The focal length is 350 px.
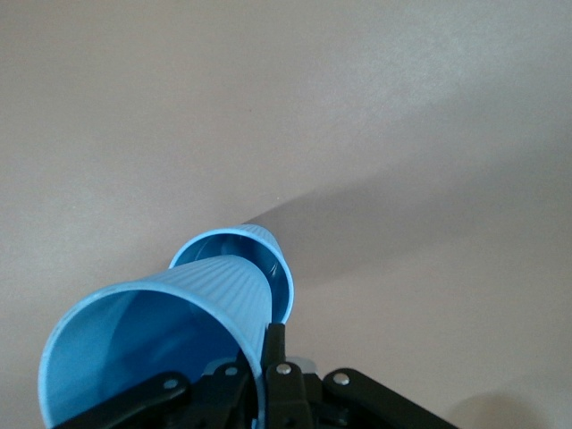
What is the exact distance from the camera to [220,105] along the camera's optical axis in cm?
30.4

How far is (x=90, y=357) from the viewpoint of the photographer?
144mm

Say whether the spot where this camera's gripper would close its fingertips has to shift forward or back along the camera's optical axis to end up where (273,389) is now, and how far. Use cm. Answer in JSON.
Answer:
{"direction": "back", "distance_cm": 5.9}

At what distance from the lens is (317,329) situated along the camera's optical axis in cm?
33.3

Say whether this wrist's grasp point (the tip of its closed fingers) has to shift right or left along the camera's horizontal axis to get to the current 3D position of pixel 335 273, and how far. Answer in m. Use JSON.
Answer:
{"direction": "right", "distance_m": 0.055}

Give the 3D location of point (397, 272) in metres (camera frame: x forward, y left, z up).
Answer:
(0.323, -0.102, -0.053)

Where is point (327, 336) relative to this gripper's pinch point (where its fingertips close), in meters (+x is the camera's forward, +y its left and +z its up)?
(0.170, -0.049, -0.057)

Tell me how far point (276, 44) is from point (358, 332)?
274mm

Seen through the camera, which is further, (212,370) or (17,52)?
(17,52)

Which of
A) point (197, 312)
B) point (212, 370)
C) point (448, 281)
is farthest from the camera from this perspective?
point (448, 281)

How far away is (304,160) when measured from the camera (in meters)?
0.310

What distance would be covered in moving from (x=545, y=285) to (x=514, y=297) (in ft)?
0.099

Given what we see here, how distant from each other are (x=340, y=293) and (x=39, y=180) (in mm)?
300

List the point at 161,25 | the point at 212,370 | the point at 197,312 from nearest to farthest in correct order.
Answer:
1. the point at 212,370
2. the point at 197,312
3. the point at 161,25

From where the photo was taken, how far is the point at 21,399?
0.353m

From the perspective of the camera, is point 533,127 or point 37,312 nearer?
point 533,127

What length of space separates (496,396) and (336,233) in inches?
9.06

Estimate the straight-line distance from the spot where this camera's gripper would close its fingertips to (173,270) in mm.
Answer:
62

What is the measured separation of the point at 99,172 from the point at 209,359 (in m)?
0.213

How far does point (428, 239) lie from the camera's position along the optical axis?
31.8 cm

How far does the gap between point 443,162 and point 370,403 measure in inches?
10.26

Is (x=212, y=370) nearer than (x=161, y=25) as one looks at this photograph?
Yes

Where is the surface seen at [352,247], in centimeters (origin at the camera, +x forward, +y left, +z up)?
(32.1, -6.0, -2.9)

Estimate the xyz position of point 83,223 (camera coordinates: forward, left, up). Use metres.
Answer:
(0.323, 0.193, -0.008)

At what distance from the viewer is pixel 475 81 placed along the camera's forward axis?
297mm

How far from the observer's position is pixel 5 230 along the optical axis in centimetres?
32.6

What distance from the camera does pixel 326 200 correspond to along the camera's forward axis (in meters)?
0.315
